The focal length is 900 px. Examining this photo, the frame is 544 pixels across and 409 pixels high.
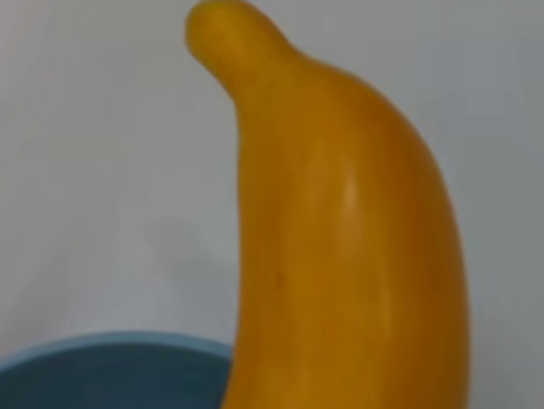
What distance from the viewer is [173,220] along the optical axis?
0.982ft

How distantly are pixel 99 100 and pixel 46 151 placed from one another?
0.092 feet

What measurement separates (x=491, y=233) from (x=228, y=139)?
98 millimetres

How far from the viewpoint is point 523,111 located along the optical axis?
0.285 m

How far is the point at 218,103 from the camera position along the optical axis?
32.5cm

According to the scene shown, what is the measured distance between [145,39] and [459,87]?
0.128 meters

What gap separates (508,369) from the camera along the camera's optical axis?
0.240 meters

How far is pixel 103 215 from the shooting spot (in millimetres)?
309

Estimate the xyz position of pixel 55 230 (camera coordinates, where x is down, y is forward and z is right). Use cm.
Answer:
(0.9, 31.1, -7.5)

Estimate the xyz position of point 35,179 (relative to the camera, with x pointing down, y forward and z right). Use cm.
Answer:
(-0.9, 32.8, -8.7)

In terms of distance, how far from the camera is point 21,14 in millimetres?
388

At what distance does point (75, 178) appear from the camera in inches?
12.71

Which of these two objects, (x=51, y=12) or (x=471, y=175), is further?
(x=51, y=12)

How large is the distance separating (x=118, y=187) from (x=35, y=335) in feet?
0.195

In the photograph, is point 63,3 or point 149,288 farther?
point 63,3

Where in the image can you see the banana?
(348, 302)

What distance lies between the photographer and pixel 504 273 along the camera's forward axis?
25.6cm
